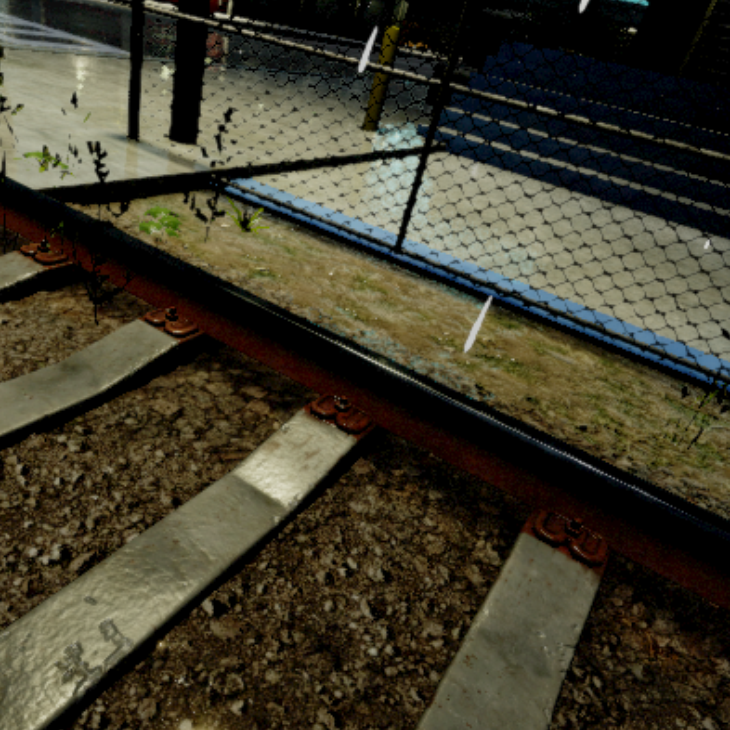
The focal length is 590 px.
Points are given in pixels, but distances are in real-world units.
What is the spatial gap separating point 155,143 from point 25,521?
14.0 feet

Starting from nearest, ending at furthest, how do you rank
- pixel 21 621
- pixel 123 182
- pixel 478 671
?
pixel 21 621 < pixel 478 671 < pixel 123 182

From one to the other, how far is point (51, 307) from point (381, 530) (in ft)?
5.32

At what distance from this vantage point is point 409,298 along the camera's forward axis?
12.0ft

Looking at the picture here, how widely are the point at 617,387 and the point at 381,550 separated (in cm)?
209

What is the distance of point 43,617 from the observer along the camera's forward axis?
3.78ft

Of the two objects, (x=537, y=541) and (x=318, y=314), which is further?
(x=318, y=314)

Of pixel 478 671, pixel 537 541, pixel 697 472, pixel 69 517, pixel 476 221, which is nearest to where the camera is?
pixel 478 671

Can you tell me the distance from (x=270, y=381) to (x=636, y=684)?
1.45 meters

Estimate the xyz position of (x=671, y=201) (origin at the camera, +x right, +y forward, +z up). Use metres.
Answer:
(3.64, 7.76, 1.94)

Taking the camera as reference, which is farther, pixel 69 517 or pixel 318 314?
pixel 318 314

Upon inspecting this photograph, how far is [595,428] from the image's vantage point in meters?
2.81

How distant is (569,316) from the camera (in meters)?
3.74

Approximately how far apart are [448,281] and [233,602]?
9.73ft

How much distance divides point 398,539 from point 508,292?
249cm

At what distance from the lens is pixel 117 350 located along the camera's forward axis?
6.71 ft

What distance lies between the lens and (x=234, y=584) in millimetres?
1425

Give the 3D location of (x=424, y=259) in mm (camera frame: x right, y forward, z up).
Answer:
(375, 4054, 692)

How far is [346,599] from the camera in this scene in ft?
4.84

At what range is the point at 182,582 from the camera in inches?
52.1

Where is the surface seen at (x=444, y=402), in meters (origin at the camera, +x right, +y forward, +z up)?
(0.24, 1.90, -0.12)

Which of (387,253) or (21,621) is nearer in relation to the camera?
(21,621)

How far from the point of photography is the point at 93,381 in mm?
1899
